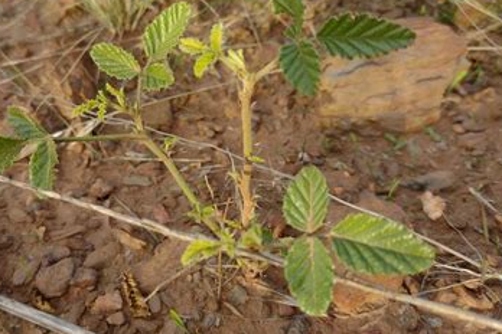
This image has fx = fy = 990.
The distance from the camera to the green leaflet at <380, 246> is 38.6 centimeters.
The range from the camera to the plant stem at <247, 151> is 42.7 centimeters.
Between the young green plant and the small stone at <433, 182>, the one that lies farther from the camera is the small stone.
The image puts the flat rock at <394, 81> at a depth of 55.7 centimeters.
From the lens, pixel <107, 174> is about 53.4 centimeters away.
